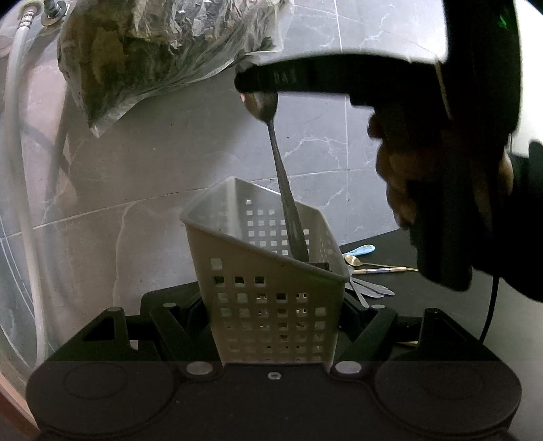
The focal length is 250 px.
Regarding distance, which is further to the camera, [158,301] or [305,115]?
[305,115]

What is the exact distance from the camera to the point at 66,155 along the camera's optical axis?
9.69 inches

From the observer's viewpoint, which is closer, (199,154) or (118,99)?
(118,99)

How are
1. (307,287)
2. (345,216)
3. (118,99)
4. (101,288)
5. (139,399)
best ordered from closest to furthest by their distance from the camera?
(139,399) → (307,287) → (118,99) → (101,288) → (345,216)

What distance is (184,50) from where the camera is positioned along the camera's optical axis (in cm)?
16.6

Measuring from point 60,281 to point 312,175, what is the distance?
45.3 centimetres

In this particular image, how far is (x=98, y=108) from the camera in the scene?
165 mm

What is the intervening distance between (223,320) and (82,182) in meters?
0.304

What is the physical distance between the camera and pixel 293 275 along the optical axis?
105 millimetres

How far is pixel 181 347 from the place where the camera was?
6.9 centimetres

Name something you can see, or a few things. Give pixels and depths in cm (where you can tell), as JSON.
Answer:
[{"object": "tiled wall", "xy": [340, 142], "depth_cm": 40.3}, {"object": "dark counter", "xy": [424, 305]}, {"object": "caddy", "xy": [264, 288], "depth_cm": 10.9}]

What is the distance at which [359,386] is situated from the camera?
49 millimetres

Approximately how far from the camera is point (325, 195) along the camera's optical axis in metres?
0.425

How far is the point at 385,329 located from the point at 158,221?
1.079ft

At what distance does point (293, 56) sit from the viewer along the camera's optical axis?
0.323 m

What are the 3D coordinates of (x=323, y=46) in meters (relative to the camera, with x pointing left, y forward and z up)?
(-0.082, 0.332, 0.309)

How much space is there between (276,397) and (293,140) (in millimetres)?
370

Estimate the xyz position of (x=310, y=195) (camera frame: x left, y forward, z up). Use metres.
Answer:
(-0.059, 0.414, 0.060)
